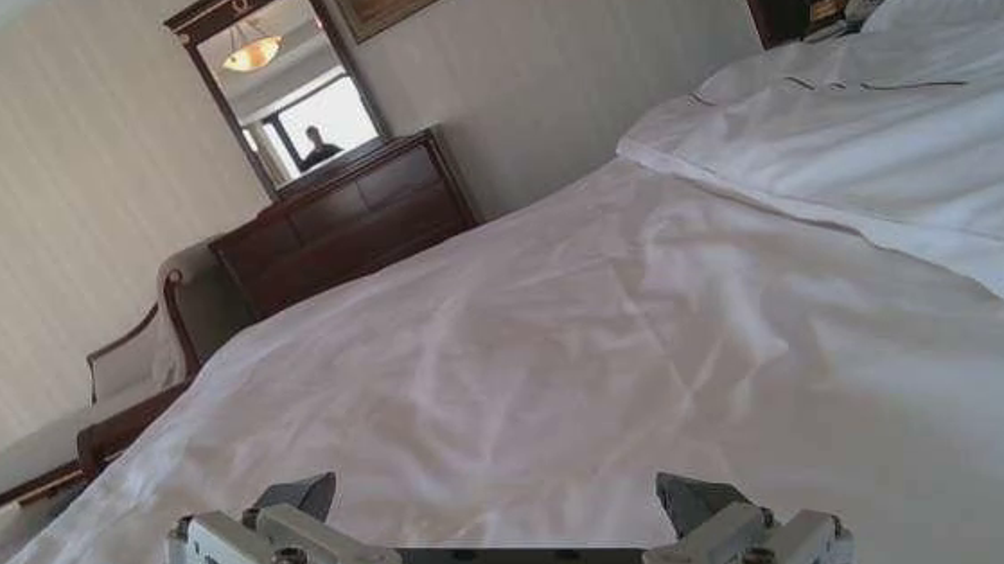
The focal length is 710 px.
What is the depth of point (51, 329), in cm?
392.3
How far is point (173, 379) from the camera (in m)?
3.226
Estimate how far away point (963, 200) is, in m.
0.453
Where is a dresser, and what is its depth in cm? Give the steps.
Position in the image: (390, 203)
Opposite edges: (228, 271), (454, 172)
Size in the image = √((454 - 228)² + (271 - 172)²) = 247 px
Real size ≈ 115.4 cm
Depth = focal length · real size / size in the image = 710 · 115.4 / 247 = 331.7 cm
